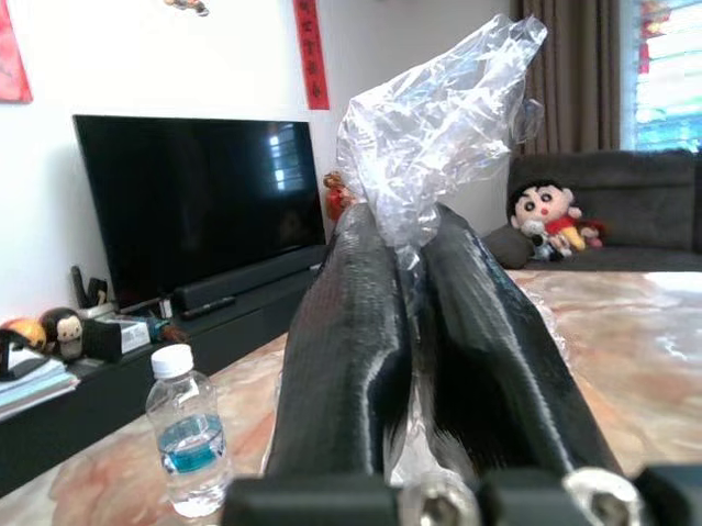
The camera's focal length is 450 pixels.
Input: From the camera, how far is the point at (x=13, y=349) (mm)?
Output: 1040mm
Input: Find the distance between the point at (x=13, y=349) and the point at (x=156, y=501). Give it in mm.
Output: 908mm
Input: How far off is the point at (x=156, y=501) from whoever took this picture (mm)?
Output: 383mm
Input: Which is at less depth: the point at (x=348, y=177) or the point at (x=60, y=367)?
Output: the point at (x=348, y=177)
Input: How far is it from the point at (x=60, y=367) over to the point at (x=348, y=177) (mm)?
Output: 1168mm
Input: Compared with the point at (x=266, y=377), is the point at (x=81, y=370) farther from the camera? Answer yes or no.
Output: yes
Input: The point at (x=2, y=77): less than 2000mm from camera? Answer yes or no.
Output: yes
